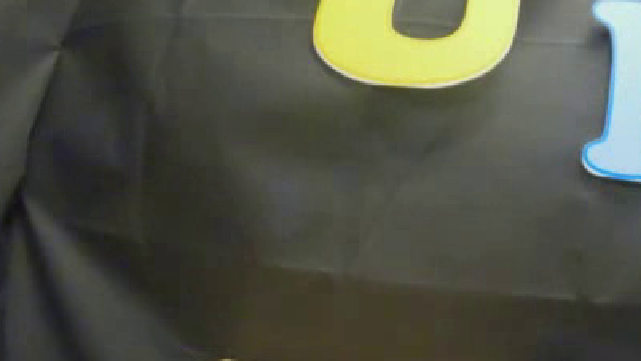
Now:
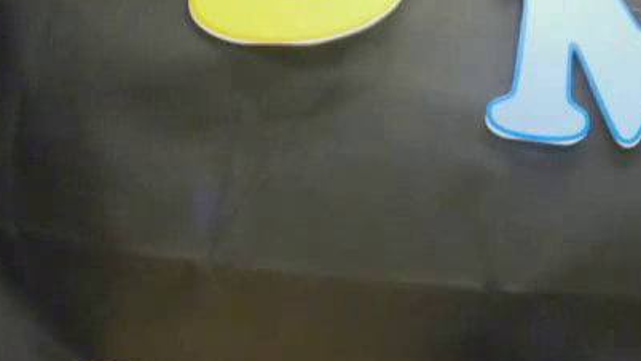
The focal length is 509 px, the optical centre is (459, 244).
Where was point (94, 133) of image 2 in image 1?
[226, 156]
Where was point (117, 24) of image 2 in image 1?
[239, 54]
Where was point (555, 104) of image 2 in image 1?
[639, 146]
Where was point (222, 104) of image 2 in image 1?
[351, 136]
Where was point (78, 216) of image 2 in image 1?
[212, 230]
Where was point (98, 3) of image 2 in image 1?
[215, 32]
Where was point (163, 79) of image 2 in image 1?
[292, 109]
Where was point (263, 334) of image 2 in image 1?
[388, 336]
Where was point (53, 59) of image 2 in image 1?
[175, 84]
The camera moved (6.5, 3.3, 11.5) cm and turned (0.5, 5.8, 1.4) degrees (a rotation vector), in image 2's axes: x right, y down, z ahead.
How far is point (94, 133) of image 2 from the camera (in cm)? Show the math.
Match in image 1: (226, 156)
Lens distortion: too large to triangulate
Depth ≈ 52.6 cm
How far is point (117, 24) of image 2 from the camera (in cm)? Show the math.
Match in image 1: (239, 54)
Lens distortion: too large to triangulate
Depth ≈ 53.0 cm
